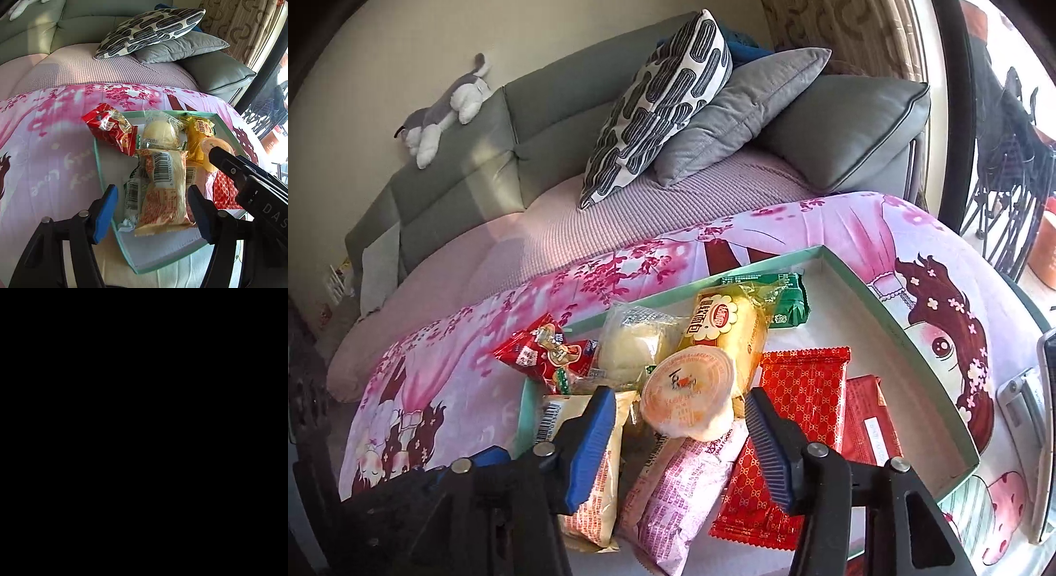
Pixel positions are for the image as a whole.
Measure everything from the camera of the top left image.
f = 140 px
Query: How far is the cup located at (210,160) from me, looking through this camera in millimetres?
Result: 124 mm
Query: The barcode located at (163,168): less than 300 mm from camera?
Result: yes
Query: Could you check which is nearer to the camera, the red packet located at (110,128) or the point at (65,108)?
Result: the red packet located at (110,128)
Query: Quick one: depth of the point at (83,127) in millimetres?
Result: 226 mm
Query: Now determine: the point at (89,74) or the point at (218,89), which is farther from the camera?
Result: the point at (218,89)
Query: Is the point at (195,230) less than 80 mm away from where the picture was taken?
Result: no
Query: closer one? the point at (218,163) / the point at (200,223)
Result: the point at (200,223)
